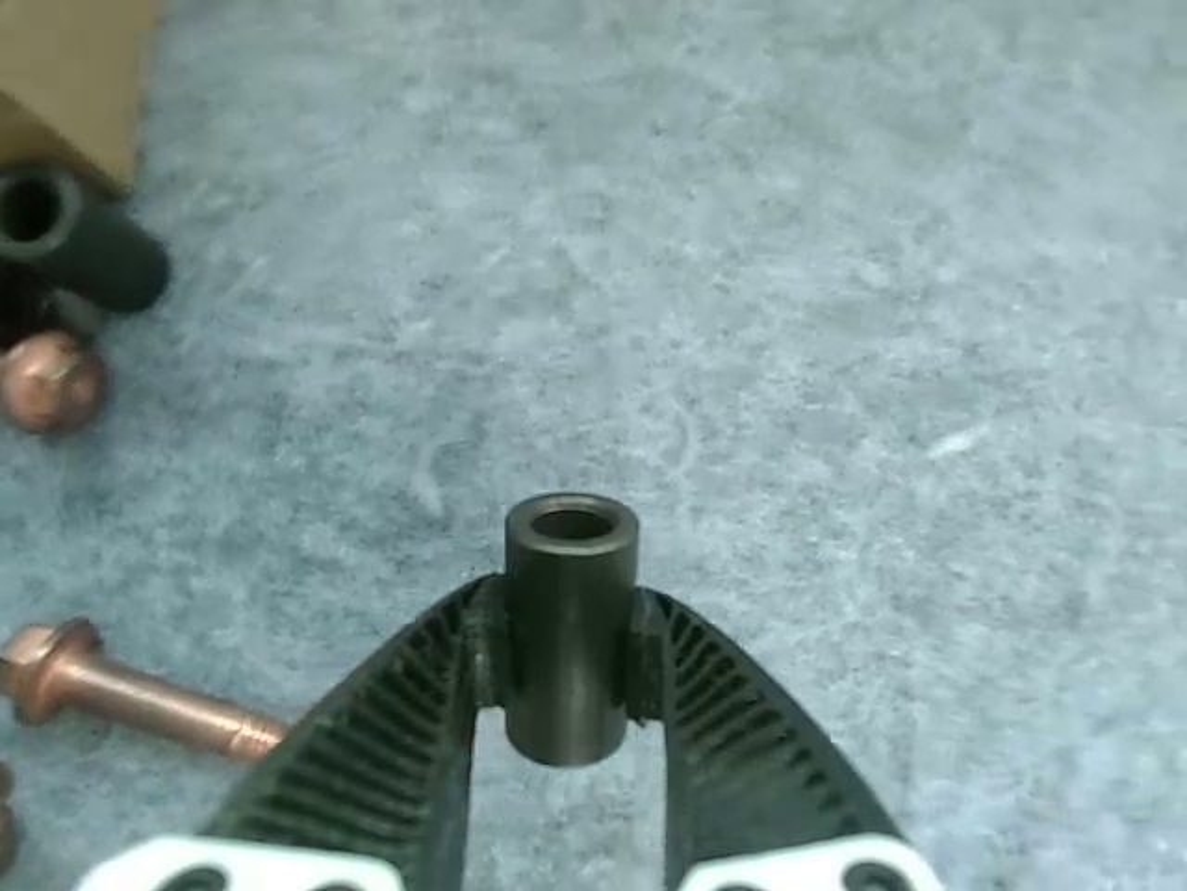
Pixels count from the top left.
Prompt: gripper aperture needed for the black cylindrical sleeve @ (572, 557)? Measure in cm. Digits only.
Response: 1.6

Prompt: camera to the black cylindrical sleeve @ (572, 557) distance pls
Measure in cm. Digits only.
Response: 10.8

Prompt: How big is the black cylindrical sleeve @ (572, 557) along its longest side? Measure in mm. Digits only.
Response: 38

